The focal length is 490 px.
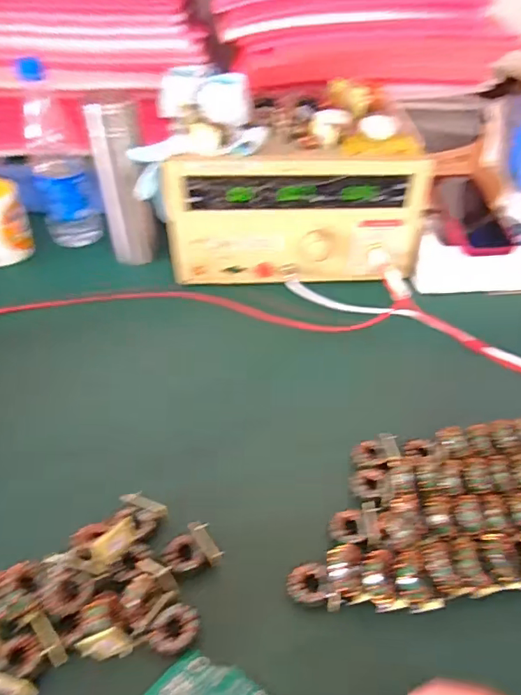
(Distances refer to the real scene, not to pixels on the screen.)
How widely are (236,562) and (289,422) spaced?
0.234 meters

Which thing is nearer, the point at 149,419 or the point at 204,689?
the point at 204,689

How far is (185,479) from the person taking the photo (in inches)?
29.24

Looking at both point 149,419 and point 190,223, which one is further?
point 149,419

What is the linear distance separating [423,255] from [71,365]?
1.607 feet

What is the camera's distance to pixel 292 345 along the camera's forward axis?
2.588 ft

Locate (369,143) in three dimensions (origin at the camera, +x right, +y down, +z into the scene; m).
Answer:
(0.141, -0.258, 0.656)

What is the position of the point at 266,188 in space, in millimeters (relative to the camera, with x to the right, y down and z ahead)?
(8, -187, 614)

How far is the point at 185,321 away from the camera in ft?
2.455

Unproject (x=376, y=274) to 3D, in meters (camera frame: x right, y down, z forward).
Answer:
(0.160, -0.099, 0.683)

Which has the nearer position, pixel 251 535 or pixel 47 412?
pixel 47 412

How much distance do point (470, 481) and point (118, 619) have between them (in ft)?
0.997

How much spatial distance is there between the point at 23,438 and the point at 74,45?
0.585 meters

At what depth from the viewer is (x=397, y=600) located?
13.80 inches

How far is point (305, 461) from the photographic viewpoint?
2.605ft

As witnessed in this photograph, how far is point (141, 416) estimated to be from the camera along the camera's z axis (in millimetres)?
715

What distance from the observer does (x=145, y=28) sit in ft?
2.583

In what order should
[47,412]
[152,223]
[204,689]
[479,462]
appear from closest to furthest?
[204,689] < [479,462] < [47,412] < [152,223]

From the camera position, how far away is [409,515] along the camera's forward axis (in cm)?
37.7

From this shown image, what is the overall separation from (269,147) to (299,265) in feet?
0.471

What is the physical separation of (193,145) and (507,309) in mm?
464

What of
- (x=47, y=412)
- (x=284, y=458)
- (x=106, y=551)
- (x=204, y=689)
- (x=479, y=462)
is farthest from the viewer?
(x=284, y=458)

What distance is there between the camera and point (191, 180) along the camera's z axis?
0.602 metres
